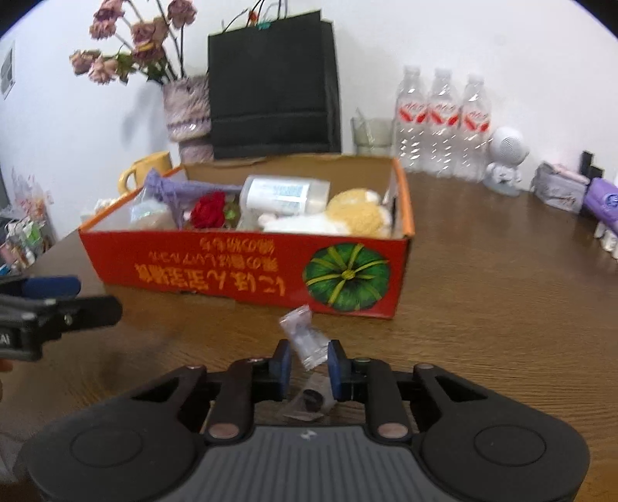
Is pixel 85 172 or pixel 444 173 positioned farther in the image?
pixel 85 172

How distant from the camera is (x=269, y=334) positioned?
0.686ft

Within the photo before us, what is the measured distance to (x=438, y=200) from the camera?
1.336ft

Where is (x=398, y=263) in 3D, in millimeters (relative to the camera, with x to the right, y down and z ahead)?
(56, -10, 179)

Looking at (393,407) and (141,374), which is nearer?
(393,407)

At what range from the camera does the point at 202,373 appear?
0.08 m

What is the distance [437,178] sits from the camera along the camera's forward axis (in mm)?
503

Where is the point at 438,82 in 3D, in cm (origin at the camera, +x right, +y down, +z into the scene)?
(24.3, -37.4, 41.4)

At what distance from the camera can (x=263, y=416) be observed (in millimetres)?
156

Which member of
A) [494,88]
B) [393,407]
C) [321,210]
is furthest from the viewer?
[494,88]

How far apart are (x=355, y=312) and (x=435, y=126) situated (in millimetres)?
441

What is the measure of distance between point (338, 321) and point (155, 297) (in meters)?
0.18

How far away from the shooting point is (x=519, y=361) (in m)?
0.17

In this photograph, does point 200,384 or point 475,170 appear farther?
point 475,170

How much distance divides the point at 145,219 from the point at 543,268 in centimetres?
46.7

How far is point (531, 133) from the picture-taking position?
0.41m

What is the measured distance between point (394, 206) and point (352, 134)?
336 mm

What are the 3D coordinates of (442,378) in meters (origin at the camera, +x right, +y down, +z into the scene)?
(0.042, 0.032, 0.081)

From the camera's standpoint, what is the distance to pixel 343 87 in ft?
1.65

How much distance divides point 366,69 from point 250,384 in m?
0.61

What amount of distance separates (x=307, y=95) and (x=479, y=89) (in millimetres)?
330

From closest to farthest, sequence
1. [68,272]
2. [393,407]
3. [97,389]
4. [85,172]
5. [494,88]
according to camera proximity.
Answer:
[393,407] < [97,389] < [68,272] < [494,88] < [85,172]

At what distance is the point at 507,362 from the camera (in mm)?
167
